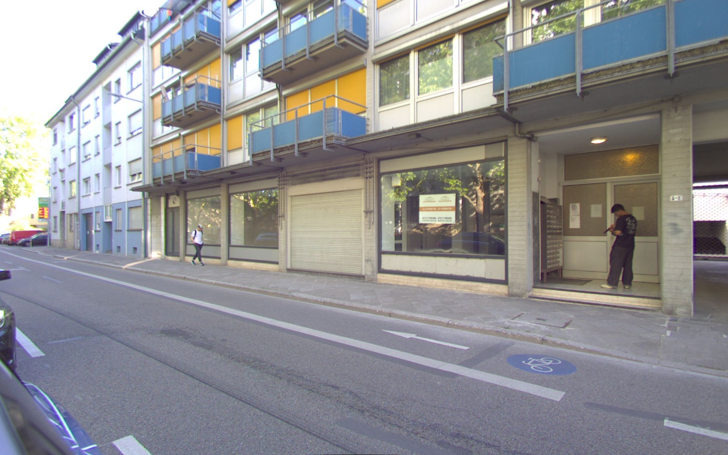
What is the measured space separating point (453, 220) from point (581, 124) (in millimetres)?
3203

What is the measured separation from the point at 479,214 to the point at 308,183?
10.6m

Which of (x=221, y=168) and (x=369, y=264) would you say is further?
(x=221, y=168)

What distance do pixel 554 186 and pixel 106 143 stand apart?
29.8 metres

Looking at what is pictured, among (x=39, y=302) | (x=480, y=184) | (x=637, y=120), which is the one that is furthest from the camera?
(x=480, y=184)

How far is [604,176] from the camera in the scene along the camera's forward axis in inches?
354

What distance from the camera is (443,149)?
9112 millimetres

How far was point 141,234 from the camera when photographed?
69.0 ft

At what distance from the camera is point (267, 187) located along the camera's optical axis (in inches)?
551

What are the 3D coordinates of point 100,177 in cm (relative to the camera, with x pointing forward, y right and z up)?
(2747, -1872, 343)

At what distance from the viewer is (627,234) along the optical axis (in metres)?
7.56

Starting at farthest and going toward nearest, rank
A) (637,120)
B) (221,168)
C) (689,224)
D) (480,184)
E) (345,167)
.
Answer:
(480,184) > (221,168) > (345,167) > (637,120) > (689,224)

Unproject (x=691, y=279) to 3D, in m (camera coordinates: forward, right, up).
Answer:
(6.10, 5.36, -0.83)

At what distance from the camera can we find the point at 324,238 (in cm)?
1190

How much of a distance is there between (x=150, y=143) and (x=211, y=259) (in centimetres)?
900

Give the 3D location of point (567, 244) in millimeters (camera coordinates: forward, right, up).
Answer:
(9490, 5237, -454)

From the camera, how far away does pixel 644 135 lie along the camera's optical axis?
8157mm

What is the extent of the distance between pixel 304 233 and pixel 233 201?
500 cm

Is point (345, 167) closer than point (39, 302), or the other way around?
point (39, 302)

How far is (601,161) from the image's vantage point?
9.01m

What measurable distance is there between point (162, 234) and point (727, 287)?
76.9 feet

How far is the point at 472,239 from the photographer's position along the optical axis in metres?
14.9

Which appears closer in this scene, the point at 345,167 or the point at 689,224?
the point at 689,224
